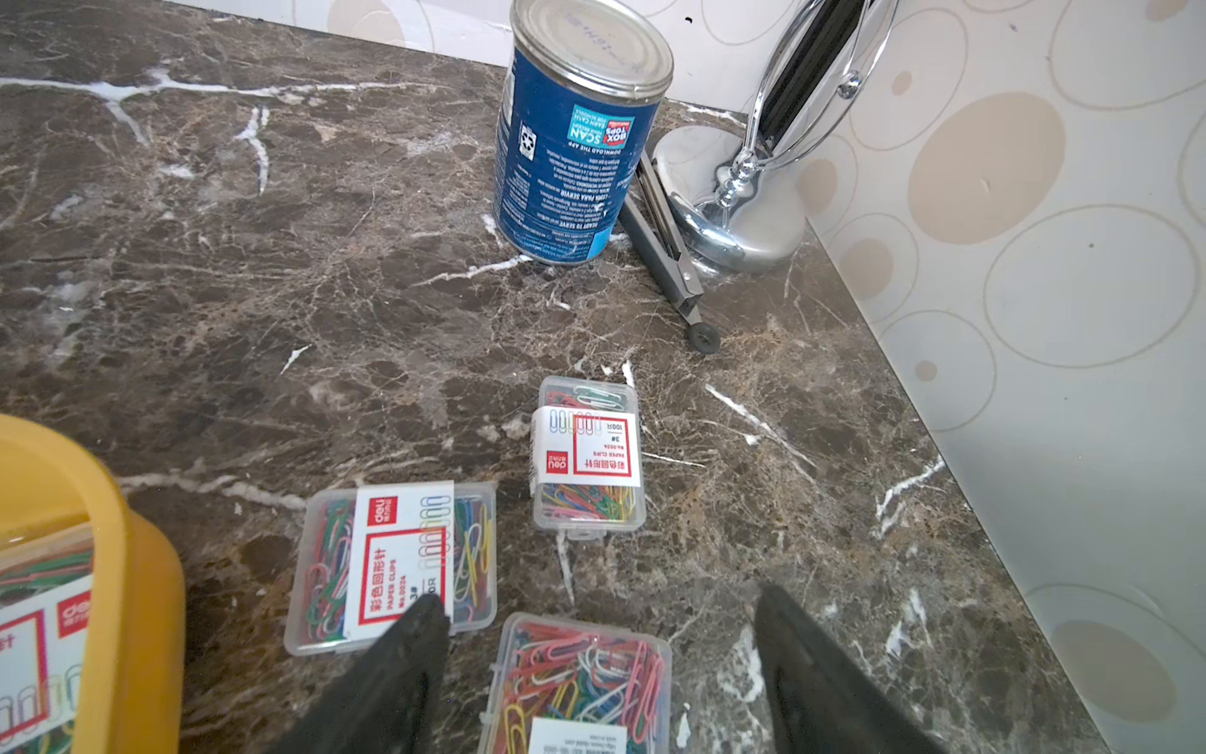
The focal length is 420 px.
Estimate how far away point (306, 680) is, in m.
0.15
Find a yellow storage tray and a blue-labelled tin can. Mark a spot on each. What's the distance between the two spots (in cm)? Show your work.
Yellow storage tray: at (123, 695), depth ~ 10.0 cm
Blue-labelled tin can: at (592, 66), depth ~ 19.6 cm
Offset across the image ~ 23.1 cm
Depth offset = 19.6 - 10.0 = 9.6 cm
Total distance = sqrt(offset across the image**2 + depth offset**2) = sqrt(23.1**2 + 9.6**2) = 25.0 cm
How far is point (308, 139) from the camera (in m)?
0.27
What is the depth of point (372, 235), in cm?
24.8
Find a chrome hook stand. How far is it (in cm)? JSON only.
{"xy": [726, 176], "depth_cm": 35.3}
